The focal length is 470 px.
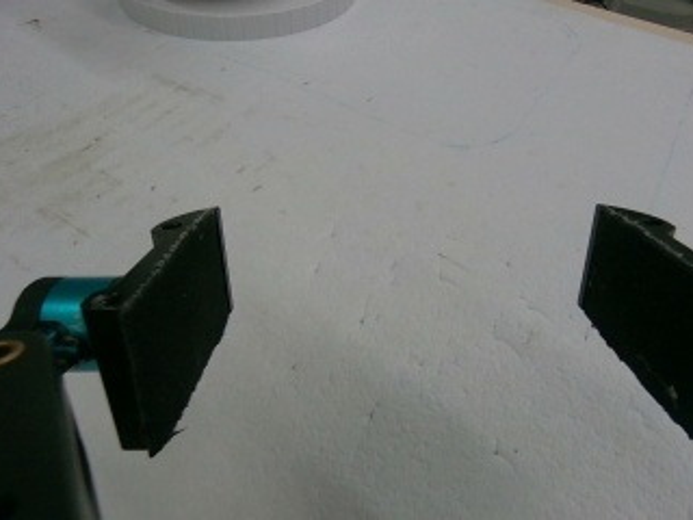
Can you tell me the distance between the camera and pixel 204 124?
0.767 feet

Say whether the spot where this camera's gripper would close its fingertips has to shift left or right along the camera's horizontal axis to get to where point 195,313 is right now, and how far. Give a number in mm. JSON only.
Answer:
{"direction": "left", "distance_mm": 43}

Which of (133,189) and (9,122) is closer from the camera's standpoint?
(133,189)

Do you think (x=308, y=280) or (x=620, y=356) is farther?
(x=308, y=280)

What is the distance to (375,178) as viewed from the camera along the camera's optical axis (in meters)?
0.209

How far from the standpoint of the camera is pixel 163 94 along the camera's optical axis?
0.826 ft

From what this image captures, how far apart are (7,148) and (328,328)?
0.582 ft

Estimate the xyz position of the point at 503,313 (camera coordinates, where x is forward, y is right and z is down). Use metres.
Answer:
(0.163, 0.055, 0.019)

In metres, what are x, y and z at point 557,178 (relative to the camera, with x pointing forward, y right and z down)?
(0.209, 0.096, -0.037)

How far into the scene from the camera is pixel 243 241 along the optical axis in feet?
0.605

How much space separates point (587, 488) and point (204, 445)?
10.7 cm

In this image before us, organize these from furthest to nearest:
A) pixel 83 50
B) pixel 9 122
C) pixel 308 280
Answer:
pixel 83 50 → pixel 9 122 → pixel 308 280

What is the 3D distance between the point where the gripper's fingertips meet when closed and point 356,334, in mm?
50

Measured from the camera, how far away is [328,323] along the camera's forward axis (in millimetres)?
160

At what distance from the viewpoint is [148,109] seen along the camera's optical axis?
24.3 centimetres

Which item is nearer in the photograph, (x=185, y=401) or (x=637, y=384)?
(x=185, y=401)

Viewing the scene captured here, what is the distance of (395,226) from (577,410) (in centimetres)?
9.3

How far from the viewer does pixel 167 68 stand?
0.884 feet

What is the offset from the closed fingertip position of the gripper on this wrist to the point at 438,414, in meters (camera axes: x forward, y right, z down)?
(0.028, 0.014, 0.040)

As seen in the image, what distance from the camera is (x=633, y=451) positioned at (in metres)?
0.132

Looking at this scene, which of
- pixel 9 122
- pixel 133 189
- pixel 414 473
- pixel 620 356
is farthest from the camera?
pixel 9 122

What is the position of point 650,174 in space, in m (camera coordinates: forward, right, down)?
(0.212, 0.142, -0.040)

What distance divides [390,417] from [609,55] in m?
0.274

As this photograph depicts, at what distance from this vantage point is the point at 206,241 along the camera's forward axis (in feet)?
0.335

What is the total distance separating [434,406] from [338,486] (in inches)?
1.42

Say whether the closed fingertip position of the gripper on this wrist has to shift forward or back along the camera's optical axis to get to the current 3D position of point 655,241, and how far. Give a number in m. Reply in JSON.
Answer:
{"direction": "back", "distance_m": 0.028}

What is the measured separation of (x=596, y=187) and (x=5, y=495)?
0.222 m
